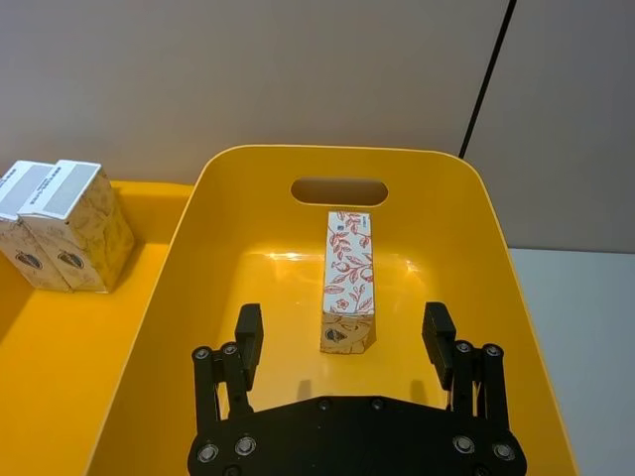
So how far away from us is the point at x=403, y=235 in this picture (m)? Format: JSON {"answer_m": 0.359}
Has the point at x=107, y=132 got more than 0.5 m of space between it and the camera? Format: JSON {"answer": false}
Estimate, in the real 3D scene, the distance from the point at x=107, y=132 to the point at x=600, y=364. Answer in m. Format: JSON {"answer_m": 0.445}
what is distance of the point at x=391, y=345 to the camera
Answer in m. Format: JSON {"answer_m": 0.320}
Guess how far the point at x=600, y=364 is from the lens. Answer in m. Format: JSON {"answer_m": 0.316}
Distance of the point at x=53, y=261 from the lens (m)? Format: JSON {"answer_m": 0.310}
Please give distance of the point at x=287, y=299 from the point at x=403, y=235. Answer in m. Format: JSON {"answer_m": 0.121}
